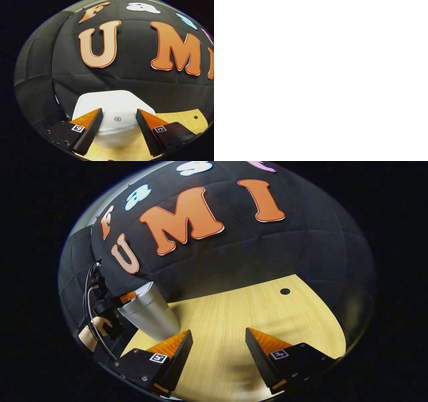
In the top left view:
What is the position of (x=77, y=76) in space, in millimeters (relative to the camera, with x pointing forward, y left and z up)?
(485, 217, 34)

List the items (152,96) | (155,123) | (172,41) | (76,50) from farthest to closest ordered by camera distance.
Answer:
(76,50)
(152,96)
(172,41)
(155,123)

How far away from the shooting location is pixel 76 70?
472mm

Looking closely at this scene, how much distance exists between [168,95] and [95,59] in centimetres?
46.7

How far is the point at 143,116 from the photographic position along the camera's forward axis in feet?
0.327

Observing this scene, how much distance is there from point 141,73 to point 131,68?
5.5 centimetres

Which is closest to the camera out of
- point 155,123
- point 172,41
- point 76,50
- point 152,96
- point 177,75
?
point 155,123

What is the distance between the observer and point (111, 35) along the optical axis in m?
0.280

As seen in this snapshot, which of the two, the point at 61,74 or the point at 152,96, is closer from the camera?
the point at 152,96

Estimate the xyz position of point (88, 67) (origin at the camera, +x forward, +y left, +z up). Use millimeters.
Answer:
(424, 115, 90)

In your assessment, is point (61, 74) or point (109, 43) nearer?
point (109, 43)

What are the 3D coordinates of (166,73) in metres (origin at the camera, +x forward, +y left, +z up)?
(0.233, -0.263, 0.040)

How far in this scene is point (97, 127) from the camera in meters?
0.103

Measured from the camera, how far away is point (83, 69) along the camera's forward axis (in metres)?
0.447

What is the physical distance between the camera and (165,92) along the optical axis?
27.1 cm

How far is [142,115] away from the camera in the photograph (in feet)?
0.338

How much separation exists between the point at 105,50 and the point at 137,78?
221 millimetres

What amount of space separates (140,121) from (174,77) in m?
0.296

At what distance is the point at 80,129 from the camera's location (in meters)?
0.067

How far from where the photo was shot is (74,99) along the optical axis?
0.600m

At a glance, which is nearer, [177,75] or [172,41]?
[172,41]

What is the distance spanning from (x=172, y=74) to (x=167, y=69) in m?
0.045

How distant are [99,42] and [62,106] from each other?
2.764 ft
